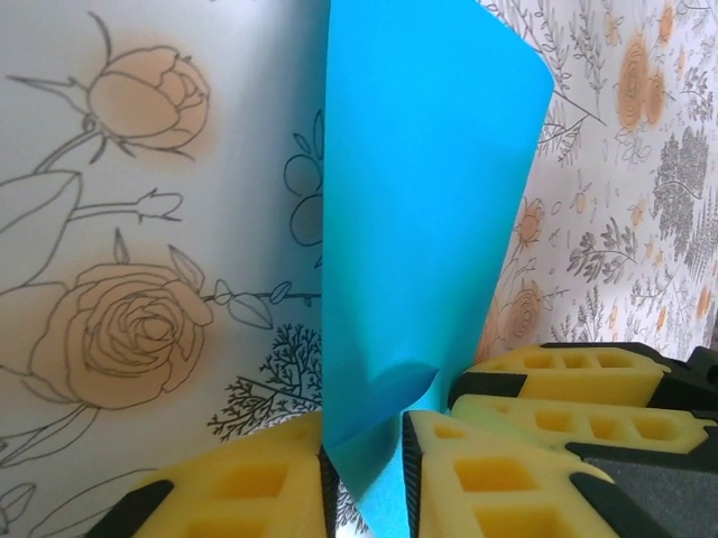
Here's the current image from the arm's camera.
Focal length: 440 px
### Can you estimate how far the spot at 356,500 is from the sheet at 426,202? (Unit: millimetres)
About 73 mm.

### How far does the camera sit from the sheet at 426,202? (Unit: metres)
About 0.110 m.

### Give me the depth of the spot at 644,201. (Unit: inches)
About 10.6 in.

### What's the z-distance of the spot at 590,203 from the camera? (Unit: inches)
About 8.2 in.

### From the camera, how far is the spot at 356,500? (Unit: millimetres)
About 99 mm.

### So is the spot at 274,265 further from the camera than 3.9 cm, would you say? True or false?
True.

